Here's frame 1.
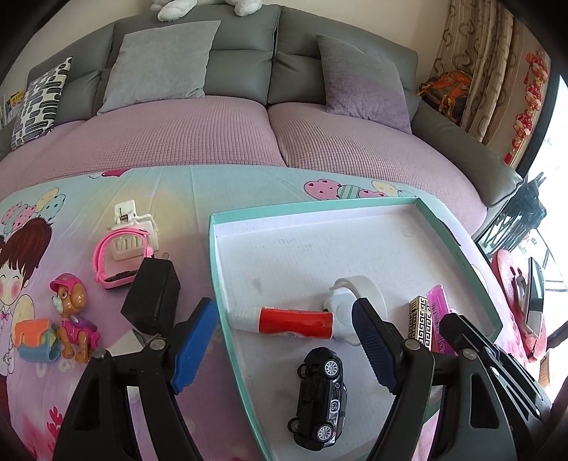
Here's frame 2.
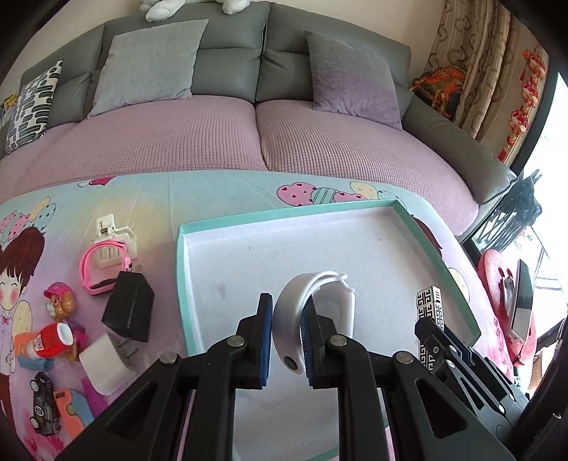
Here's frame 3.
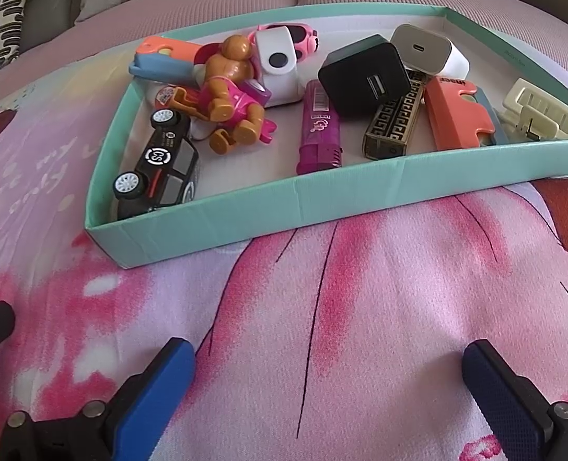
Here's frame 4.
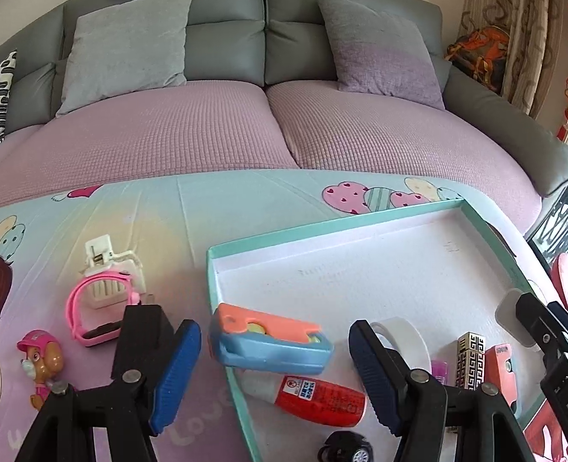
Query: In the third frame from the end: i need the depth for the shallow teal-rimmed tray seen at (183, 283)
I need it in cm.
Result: About 16.4 cm
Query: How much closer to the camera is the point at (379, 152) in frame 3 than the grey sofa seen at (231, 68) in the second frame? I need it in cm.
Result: 46.1 cm
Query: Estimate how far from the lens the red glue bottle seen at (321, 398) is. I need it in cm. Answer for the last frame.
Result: About 12.5 cm
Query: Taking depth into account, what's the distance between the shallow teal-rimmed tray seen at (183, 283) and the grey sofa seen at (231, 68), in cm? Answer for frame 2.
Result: About 83.3 cm
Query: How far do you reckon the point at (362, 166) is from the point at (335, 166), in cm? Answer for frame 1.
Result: About 6.3 cm
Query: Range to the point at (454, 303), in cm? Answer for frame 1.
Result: About 19.8 cm
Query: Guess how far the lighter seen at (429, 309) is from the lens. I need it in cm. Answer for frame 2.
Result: About 14.9 cm
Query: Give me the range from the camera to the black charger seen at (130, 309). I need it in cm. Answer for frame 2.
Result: About 13.3 cm
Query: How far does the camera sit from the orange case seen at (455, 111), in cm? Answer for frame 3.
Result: About 13.8 cm
